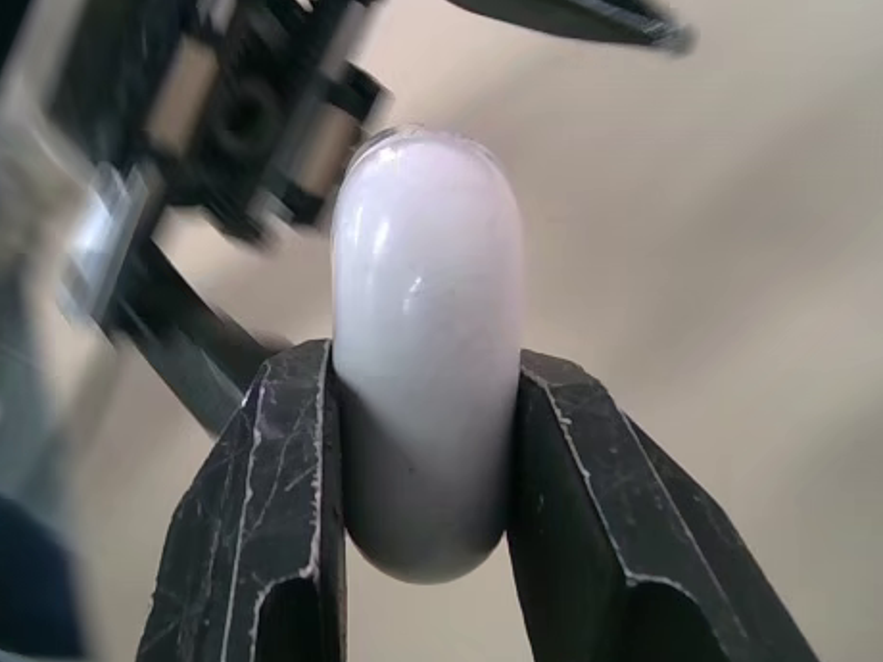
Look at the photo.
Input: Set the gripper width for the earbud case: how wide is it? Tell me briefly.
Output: The earbud case is roughly 0.020 m across.
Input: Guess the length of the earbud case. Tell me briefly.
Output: The real-world length of the earbud case comes to approximately 0.049 m.
